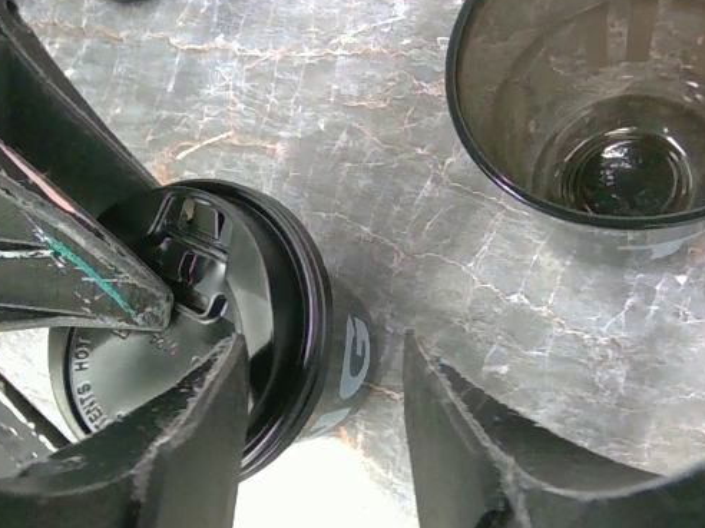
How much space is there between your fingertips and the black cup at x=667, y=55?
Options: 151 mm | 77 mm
151 mm
